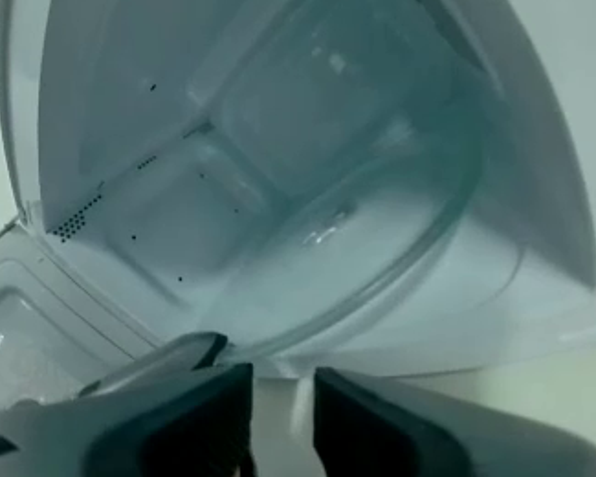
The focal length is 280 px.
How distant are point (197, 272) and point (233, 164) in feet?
0.511

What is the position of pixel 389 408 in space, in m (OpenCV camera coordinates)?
(0.025, 0.046, 0.067)

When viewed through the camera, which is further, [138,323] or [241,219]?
[241,219]

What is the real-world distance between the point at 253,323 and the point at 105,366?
0.135 metres

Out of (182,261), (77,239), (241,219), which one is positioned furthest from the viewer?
(241,219)

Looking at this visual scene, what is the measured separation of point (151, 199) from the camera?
26.0 cm

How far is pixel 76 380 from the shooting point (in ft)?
0.575

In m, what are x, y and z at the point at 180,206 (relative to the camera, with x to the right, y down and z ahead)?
(-0.127, -0.034, 0.283)

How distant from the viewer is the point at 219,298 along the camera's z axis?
276mm

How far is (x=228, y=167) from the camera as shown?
0.344 metres

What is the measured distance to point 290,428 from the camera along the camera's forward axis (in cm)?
17.2

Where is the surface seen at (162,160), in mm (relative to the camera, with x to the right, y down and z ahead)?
(-150, -86, 279)

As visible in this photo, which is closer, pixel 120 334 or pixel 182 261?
pixel 120 334

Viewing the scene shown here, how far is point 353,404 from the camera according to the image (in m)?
0.075

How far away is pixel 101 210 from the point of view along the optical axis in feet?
0.716

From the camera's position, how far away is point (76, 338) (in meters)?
0.184

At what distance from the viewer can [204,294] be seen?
10.61 inches

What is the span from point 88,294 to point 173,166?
162mm

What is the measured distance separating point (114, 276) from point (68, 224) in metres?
0.060

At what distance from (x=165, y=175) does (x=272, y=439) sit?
0.269 meters

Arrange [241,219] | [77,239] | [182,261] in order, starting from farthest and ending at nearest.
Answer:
[241,219], [182,261], [77,239]

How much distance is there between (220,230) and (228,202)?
3.9 cm
